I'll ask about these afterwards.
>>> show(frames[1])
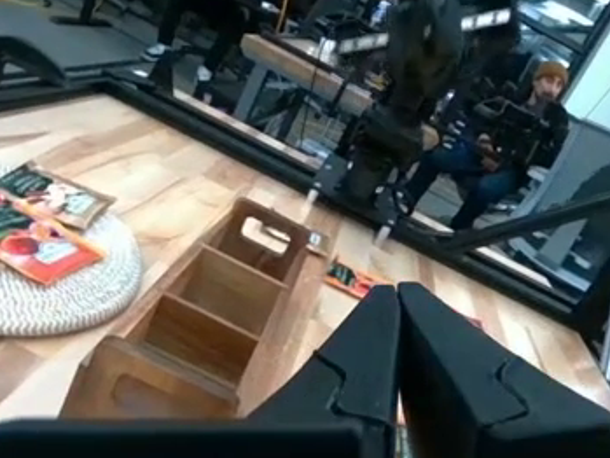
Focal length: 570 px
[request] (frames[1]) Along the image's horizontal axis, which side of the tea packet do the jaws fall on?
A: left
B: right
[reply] B
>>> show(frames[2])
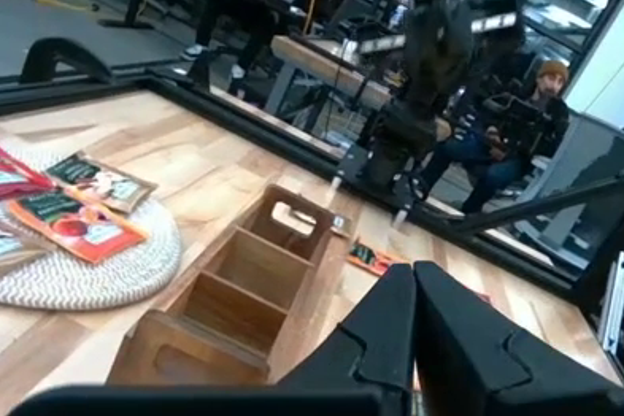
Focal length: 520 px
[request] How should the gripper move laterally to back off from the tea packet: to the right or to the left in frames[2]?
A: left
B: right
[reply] B
